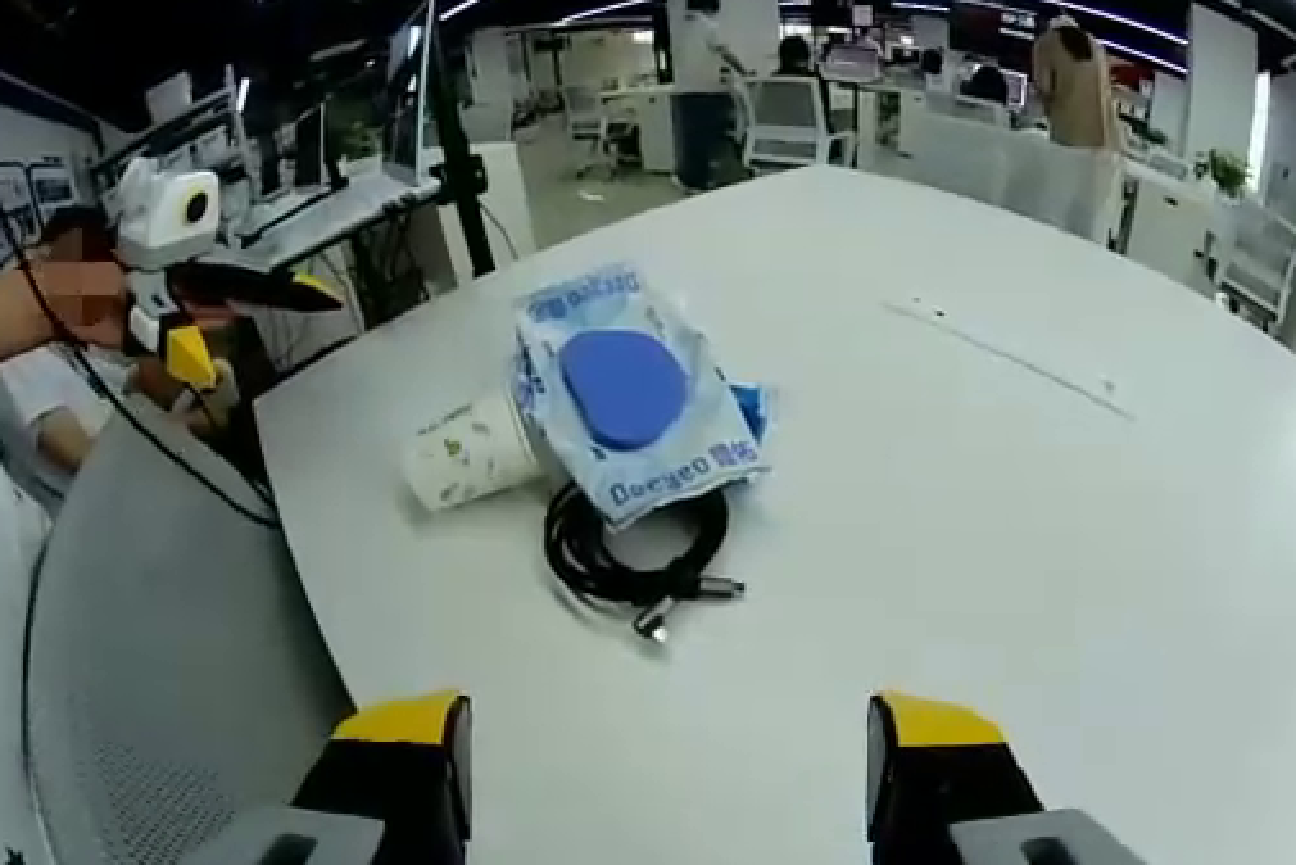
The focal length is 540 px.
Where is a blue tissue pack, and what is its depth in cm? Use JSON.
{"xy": [619, 386], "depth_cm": 35.1}
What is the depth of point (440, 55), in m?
0.552
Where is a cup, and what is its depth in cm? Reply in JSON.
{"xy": [470, 455], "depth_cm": 31.8}
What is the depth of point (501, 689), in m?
0.251
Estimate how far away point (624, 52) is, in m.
4.079
